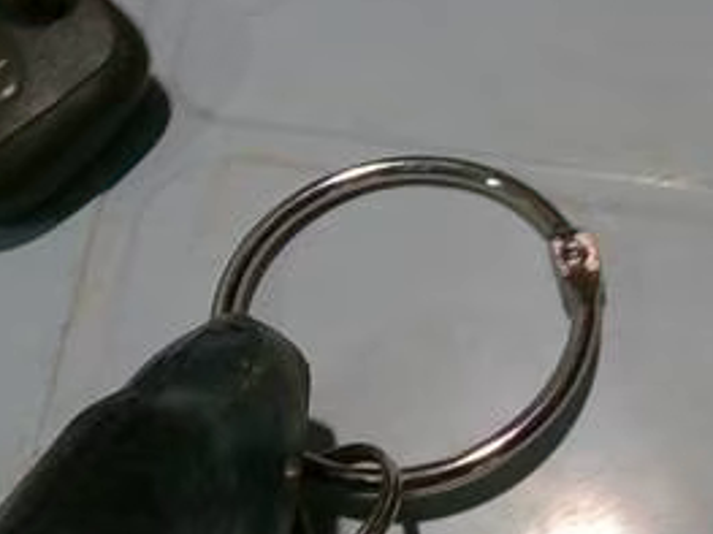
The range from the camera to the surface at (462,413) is 113 mm.
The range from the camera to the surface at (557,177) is 125 mm.
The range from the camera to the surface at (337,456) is 113 mm.
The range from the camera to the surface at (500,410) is 112 mm.
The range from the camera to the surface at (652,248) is 118 mm.
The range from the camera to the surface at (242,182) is 133 mm.
